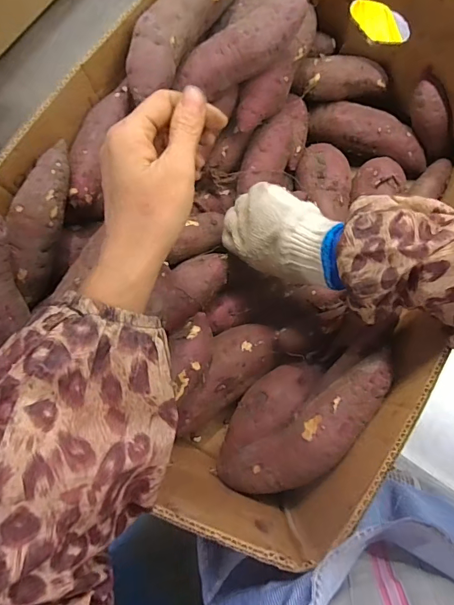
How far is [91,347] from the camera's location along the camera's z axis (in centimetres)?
23.7

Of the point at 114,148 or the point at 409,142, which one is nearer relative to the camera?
the point at 114,148

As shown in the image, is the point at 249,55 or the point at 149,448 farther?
the point at 249,55

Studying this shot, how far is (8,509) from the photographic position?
0.705 ft

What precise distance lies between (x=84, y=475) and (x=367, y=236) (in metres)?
0.234

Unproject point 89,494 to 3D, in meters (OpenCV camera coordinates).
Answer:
(-0.069, 0.098, 0.231)

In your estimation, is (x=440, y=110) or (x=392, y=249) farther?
(x=440, y=110)

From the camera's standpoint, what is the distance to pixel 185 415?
429 millimetres

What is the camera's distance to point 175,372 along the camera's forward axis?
388mm

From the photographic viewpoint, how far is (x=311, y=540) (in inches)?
12.81

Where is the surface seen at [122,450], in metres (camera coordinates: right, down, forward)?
(-0.056, 0.081, 0.246)

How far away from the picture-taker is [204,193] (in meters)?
0.491

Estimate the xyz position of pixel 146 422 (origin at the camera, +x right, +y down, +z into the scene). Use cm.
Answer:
(-4.6, 7.0, 26.0)

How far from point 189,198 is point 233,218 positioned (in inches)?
6.69

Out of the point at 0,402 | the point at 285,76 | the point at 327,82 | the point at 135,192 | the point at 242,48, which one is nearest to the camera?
the point at 0,402

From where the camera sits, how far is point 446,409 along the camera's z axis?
0.506 meters

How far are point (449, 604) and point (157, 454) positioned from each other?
0.583 feet

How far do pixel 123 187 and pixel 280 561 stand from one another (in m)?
0.256

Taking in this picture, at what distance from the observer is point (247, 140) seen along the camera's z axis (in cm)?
47.5

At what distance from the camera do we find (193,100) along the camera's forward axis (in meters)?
0.253

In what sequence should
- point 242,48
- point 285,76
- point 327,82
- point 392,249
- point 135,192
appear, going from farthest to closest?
point 327,82, point 285,76, point 242,48, point 392,249, point 135,192

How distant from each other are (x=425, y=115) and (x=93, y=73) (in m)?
0.370

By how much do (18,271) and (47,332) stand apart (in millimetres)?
149
